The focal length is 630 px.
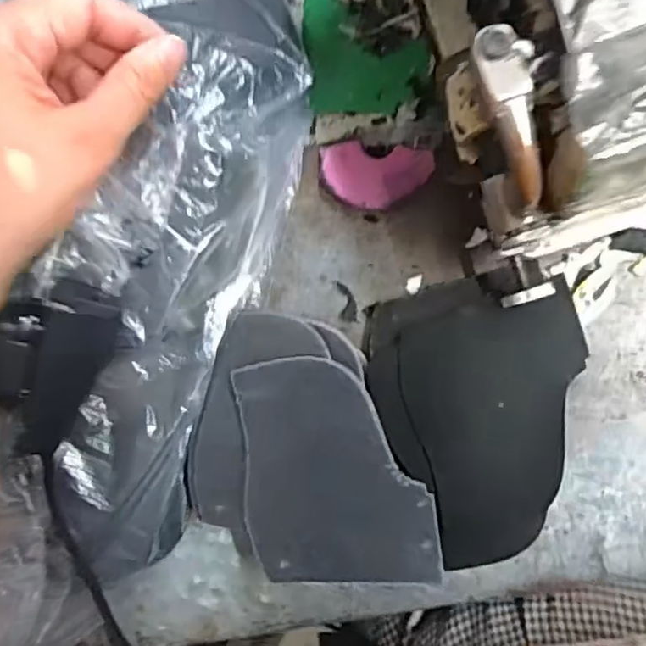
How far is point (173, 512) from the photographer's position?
337mm

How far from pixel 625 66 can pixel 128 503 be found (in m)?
0.28

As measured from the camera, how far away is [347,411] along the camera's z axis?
315 millimetres

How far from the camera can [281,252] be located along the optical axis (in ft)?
1.11

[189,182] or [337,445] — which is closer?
[189,182]

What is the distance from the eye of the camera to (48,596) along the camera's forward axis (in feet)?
1.07

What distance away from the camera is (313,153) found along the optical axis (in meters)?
0.34

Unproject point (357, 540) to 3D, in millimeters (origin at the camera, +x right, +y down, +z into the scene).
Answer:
(17, 108, 315)

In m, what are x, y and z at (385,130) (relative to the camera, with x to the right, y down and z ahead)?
(0.033, -0.103, 0.340)

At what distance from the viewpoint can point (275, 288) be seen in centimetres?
34.0

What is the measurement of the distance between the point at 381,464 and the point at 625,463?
12.7cm

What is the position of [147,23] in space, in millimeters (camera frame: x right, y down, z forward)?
(-70, -119, 251)

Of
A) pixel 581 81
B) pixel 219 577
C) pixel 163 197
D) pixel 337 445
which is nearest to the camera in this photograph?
pixel 581 81

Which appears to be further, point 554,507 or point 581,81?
point 554,507

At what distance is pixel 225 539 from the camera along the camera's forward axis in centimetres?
34.3

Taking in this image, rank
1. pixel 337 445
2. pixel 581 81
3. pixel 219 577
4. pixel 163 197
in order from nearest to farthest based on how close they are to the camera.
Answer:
pixel 581 81
pixel 163 197
pixel 337 445
pixel 219 577

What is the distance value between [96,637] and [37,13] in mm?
316

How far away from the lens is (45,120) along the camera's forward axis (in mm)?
223

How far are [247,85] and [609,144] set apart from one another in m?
0.18

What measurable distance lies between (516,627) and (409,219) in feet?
0.73

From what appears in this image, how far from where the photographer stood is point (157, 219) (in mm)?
268

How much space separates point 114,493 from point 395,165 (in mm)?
219
